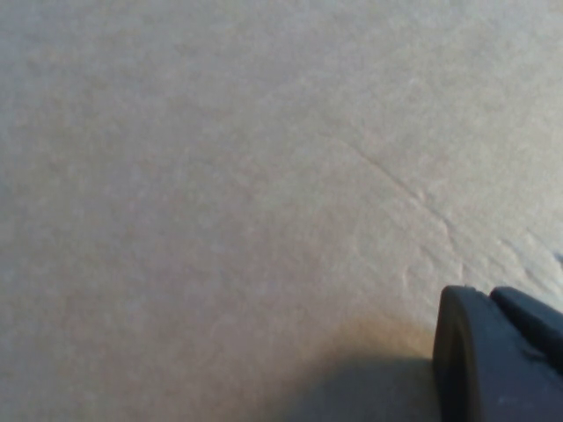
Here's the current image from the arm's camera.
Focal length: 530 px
what is the distance from camera to the spot at pixel 160,38 minus the distance to the spot at pixel 368,287
In millimetres, please. No need to be exact.
41 millimetres
Of the spot at pixel 274,351 and the spot at pixel 301,43, is the latter farther from the camera?
yes
Estimate how far from the lens the spot at pixel 267,357 is. In millimetres, please. No need to be exact.
122 millimetres
camera distance: the spot at pixel 444,131 less than the spot at pixel 244,286?
no
If you measured straight from the spot at pixel 301,43 to the spot at pixel 444,131 with a ruler, what would you get? In millimetres, please. No need to be exact.
56 millimetres
Estimate the distance that separates the spot at pixel 274,351 and the spot at pixel 267,357. In millimetres, please. No need to be exact.
2 millimetres
